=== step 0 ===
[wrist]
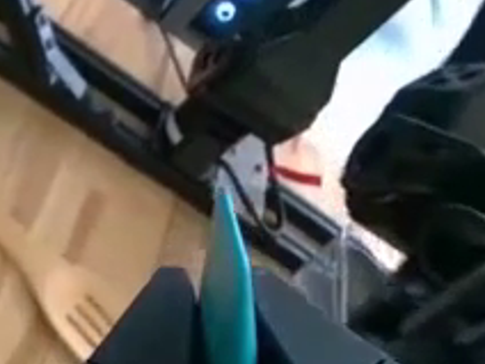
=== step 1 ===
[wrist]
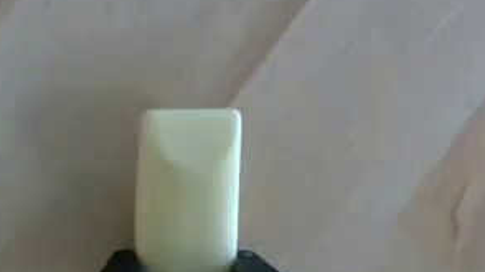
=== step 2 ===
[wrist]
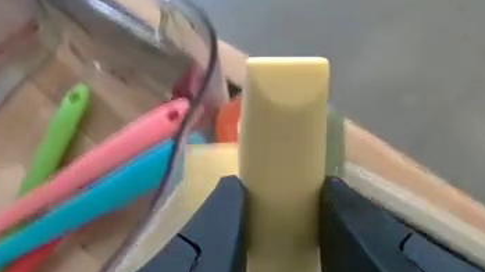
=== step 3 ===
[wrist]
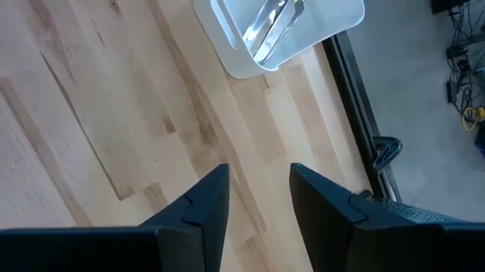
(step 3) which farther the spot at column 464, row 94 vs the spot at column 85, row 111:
spot at column 464, row 94
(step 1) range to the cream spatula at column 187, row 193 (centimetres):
9
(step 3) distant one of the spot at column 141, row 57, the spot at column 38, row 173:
spot at column 141, row 57
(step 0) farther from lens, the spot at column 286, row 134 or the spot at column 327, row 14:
spot at column 286, row 134
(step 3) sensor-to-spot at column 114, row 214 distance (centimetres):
26
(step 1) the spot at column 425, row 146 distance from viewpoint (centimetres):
11
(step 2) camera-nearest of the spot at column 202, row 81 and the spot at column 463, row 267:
spot at column 463, row 267
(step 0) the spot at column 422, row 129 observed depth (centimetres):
29
